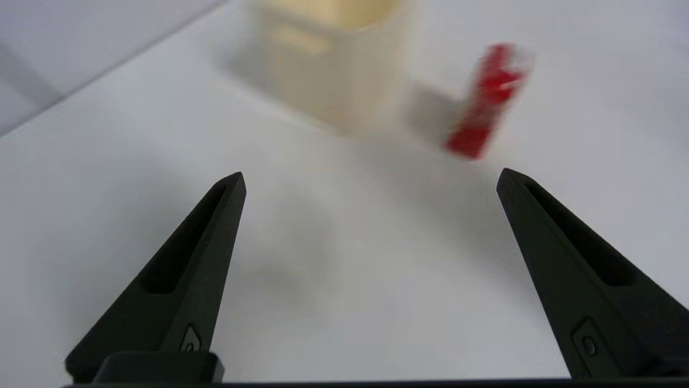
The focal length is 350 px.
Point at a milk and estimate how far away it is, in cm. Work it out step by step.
Location: (487, 99)
Endpoints: (470, 92), (505, 110)
Span in the image = sqrt((505 - 470)^2 + (110 - 92)^2) = 39 px
True span ≈ 2.8 cm
Distance = focal length * true span / span in the image = 350 * 2.8 / 39 = 25.1 cm
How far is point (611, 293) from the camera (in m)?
0.072
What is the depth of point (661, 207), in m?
0.292
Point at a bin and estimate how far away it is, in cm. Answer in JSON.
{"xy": [328, 64], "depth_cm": 25.2}
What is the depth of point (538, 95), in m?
0.347
